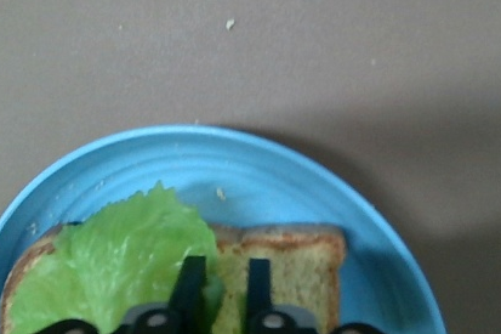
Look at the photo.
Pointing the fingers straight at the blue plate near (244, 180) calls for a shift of 0.5 cm right and 3.1 cm up.
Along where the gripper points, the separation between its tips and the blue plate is 2.8 cm.
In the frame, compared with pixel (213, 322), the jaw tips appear higher.
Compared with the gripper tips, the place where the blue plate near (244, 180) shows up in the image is higher.
